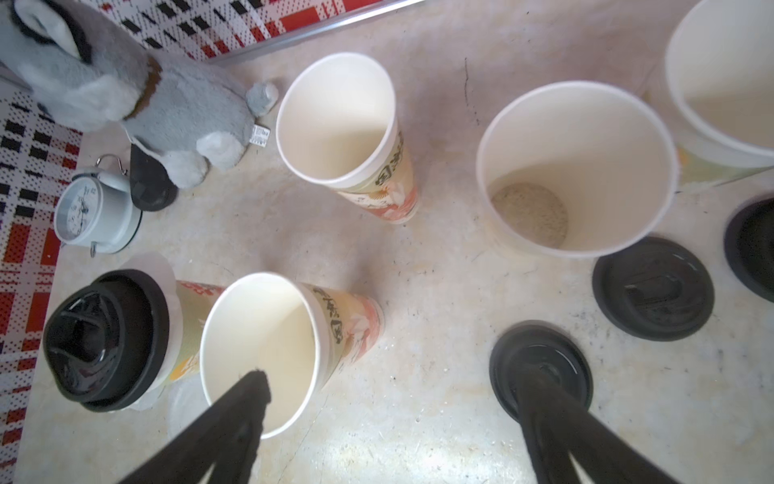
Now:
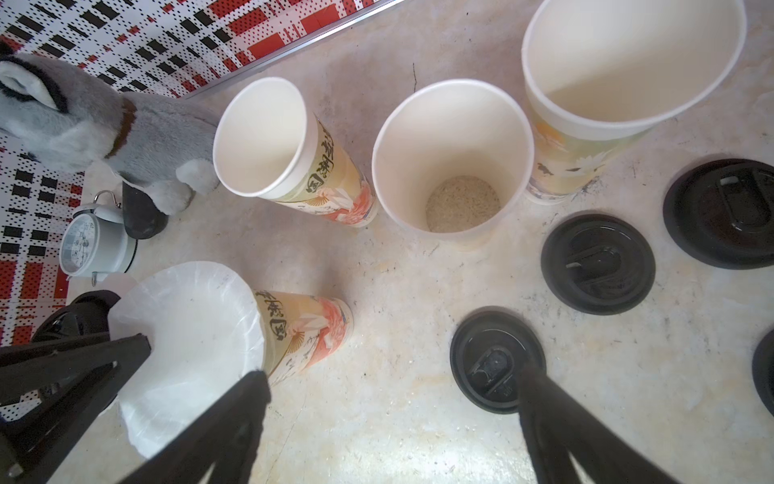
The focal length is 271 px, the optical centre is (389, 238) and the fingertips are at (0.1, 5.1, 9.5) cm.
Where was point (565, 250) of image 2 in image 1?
[624, 271]
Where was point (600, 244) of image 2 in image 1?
[659, 268]
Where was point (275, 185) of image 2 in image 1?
[353, 174]
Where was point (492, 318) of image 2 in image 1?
[540, 334]
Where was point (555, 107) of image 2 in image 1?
[700, 123]
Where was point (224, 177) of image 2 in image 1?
[287, 157]
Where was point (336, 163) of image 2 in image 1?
[403, 156]
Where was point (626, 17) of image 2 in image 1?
out of view
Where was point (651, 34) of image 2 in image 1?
out of view
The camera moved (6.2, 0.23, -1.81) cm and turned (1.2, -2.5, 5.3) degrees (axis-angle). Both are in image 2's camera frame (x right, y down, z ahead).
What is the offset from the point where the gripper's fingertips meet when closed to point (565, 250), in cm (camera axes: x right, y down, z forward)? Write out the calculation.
In image 1: (624, 271)
Lens distortion: small
With the camera's turn undone = (624, 271) rotated by (-1.2, 2.5, -5.3) degrees = (648, 255)
Shift in x = 648 - 565 = 83 px
Pixels from centre = 648 - 389 = 259 px
Depth = (focal length * move right - pixels from centre * move ahead) / shift = (271 * 6.2 - 259 * (-1.81)) / 83 = (1680.2 - (-468.79)) / 83 = 2148.99 / 83 = 25.9 cm
Right of the camera = (x - centre x) * depth / focal length = (565 - 389) * 25.9 / 271 = 16.8 cm
Down from the camera = (y - centre y) * depth / focal length = (250 - 238) * 25.9 / 271 = 1.1 cm
From the fingertips = (right, down, depth) - fingertips = (16.8, 1.1, 25.9) - (0.1, 5.1, 9.5) = (16.7, -4.0, 16.4) cm
Would the fingertips close on that exact spot? no
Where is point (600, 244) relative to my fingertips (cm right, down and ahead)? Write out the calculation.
In image 1: (659, 268)
Lens distortion: small
With the camera's turn undone = (659, 268) rotated by (-1.2, 2.5, -5.3) degrees = (686, 248)
Shift in x = 686 - 600 = 86 px
Pixels from centre = 686 - 389 = 297 px
Depth = (focal length * move right - pixels from centre * move ahead) / shift = (271 * 6.2 - 297 * (-1.81)) / 86 = (1680.2 - (-537.57)) / 86 = 2217.77 / 86 = 25.8 cm
Right of the camera = (x - centre x) * depth / focal length = (600 - 389) * 25.8 / 271 = 20.1 cm
Down from the camera = (y - centre y) * depth / focal length = (244 - 238) * 25.8 / 271 = 0.6 cm
From the fingertips = (right, down, depth) - fingertips = (20.1, 0.6, 25.8) - (0.1, 5.1, 9.5) = (20.0, -4.5, 16.3) cm
Would the fingertips close on that exact spot? no
